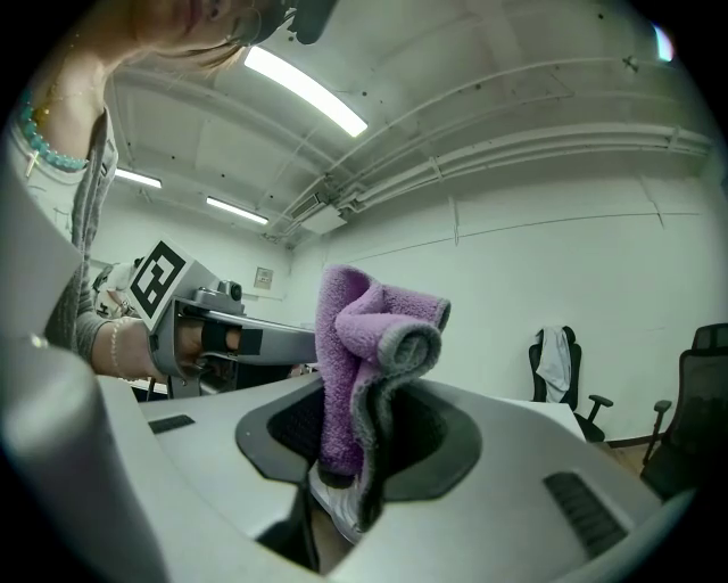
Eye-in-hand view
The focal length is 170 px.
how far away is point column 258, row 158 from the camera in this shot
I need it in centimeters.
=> 206.4 cm.
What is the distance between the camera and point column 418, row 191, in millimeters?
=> Looks like 2312 mm.
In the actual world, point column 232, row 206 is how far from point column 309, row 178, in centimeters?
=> ~144.0 cm
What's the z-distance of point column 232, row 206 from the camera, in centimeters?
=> It's 238.0 cm away.
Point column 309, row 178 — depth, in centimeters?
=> That's 256.2 cm.
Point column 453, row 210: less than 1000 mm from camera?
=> no
